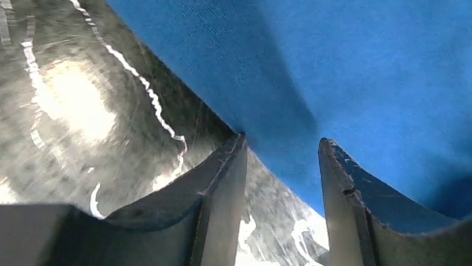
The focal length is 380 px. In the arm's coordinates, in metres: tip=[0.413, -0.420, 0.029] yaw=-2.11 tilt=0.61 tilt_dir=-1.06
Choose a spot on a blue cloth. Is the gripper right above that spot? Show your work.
Blue cloth: at (394, 9)
Spot straight below the gripper: (280, 141)
Gap right in the image ~ 0.040 m
Gap up in the image ~ 0.053 m
Image right, in the arm's axes = (cos(yaw), sin(yaw)) = (cos(-2.11), sin(-2.11)) = (-0.513, -0.858)
Image up, in the arm's axes = (-sin(yaw), cos(yaw)) = (0.858, -0.513)
Move = gap right * image right + gap up * image up = 0.040 * (-0.513, -0.858) + 0.053 * (0.858, -0.513) = (0.025, -0.062) m
Goal = tip + move = (0.413, -0.420) + (0.025, -0.062) = (0.438, -0.482) m
Length of the move = sqrt(0.025**2 + (-0.062)**2) = 0.067 m
Lined up (within 0.02 m)? 0.067 >= 0.02, so no
